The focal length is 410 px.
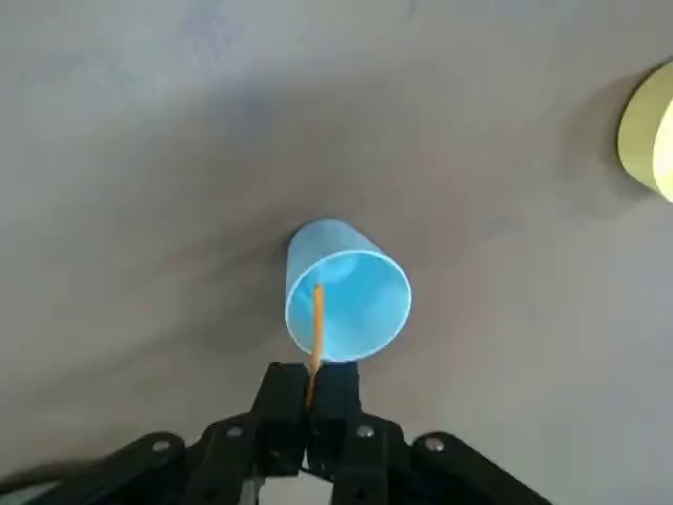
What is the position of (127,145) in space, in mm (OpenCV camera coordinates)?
(-132, -69, 252)

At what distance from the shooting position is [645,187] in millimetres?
361

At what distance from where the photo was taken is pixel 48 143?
24.2 centimetres

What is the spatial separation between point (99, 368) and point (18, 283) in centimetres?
8.4

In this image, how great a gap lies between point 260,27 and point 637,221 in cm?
36.7

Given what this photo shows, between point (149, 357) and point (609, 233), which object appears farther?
point (609, 233)

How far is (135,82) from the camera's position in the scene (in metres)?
0.239

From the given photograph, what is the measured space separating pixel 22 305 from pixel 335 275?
8.65 inches

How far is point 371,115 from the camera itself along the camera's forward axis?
0.916 ft

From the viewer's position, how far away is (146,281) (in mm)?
290

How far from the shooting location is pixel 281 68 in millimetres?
254

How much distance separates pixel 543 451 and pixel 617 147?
0.364 metres

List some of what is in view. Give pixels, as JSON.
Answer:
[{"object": "brush", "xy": [317, 338]}]

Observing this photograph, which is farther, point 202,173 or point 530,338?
point 530,338

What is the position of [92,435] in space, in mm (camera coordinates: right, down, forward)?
(-205, 147, 333)

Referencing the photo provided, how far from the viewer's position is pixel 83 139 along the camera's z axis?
0.245m

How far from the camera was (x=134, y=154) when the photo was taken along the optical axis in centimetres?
25.5

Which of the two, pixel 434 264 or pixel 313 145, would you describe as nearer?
pixel 313 145
